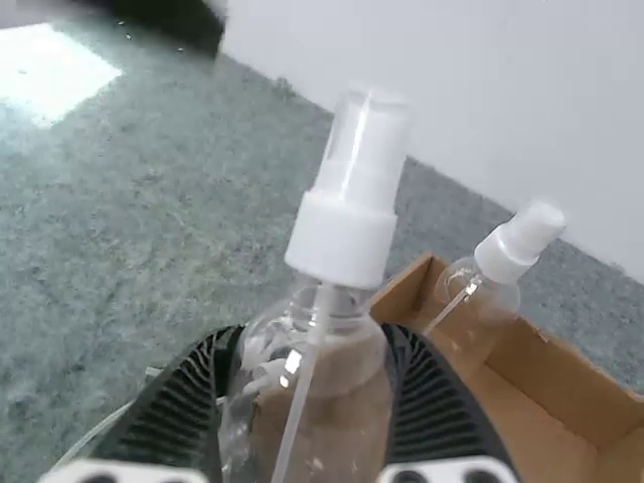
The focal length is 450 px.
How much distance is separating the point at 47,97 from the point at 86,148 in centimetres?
9.1

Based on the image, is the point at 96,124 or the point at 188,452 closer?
the point at 188,452

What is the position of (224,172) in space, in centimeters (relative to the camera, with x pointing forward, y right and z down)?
(38.4, -9.0, -5.9)

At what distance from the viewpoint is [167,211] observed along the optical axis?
339 mm

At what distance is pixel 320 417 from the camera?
4.39 inches

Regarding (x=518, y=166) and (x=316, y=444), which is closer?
(x=316, y=444)

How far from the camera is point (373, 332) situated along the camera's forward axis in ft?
0.377

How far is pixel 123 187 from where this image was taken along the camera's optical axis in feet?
1.142

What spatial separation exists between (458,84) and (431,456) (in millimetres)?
414

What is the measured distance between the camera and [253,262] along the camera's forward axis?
32.1 cm

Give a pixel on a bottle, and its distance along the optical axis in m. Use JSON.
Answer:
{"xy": [319, 393], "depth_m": 0.110}

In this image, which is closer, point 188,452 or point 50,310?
point 188,452

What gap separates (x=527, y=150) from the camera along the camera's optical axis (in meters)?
0.418

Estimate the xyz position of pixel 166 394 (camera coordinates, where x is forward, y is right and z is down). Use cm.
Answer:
(9.3, -3.3, 3.1)

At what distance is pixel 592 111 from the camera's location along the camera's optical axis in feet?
1.233

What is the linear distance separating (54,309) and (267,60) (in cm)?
38.2

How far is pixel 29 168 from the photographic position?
0.348 metres

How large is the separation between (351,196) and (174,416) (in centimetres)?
5.8
